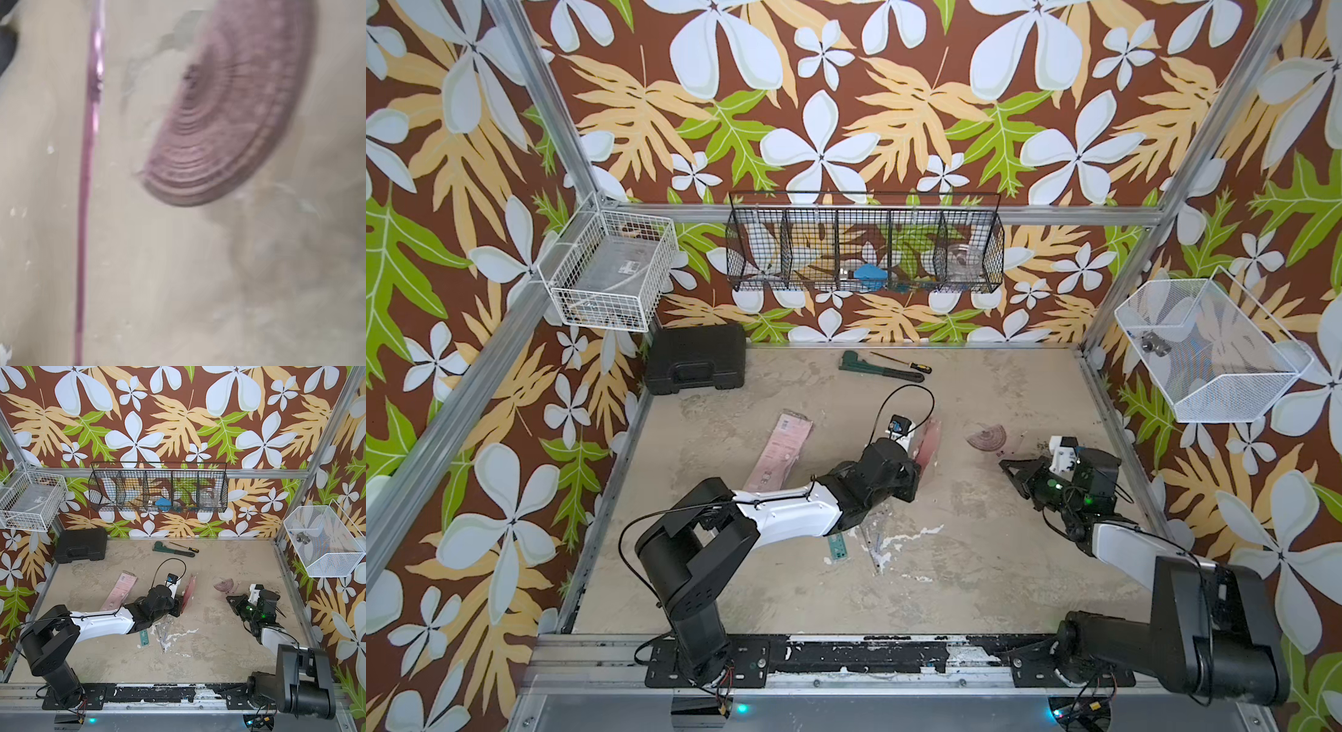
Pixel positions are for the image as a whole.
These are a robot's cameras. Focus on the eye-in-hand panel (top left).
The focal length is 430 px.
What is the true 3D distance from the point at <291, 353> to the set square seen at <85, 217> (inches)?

5.3 in

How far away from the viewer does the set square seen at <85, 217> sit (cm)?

24.6 cm

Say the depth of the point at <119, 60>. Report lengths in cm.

23.8 cm

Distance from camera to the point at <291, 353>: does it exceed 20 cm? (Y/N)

N

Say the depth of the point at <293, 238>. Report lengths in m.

0.157 m

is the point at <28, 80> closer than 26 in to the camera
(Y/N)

Y

